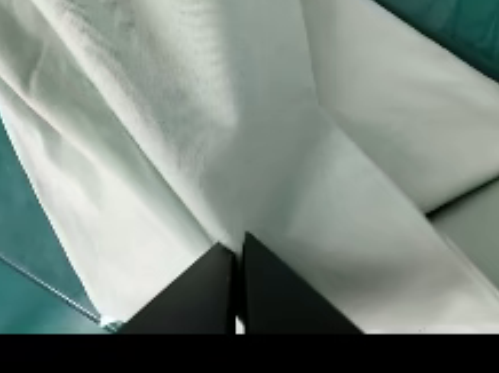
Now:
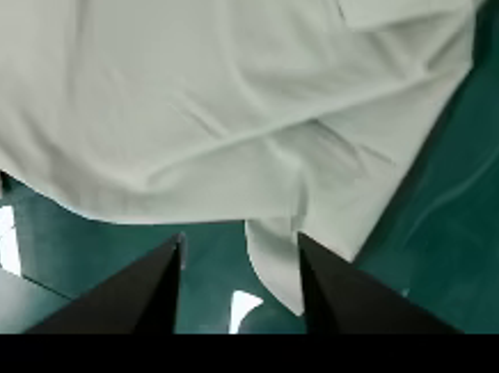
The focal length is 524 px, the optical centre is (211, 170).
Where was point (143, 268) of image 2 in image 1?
on the gripper
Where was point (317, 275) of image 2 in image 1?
on the gripper
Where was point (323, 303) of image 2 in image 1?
on the gripper
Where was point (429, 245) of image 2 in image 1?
out of view
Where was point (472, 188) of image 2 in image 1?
out of view
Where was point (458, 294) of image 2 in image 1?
out of view
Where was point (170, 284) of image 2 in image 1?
on the gripper
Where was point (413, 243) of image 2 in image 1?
out of view
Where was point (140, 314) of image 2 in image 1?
on the gripper
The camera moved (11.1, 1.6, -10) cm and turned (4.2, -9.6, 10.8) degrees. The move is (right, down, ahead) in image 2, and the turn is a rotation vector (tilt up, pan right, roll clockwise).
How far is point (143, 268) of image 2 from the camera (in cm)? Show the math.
Same point in image 1: it moves with the camera, so can't triangulate
Depth ≈ 13.7 cm
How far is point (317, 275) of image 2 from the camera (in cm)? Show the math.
Same point in image 1: it moves with the camera, so can't triangulate
Depth ≈ 15.1 cm
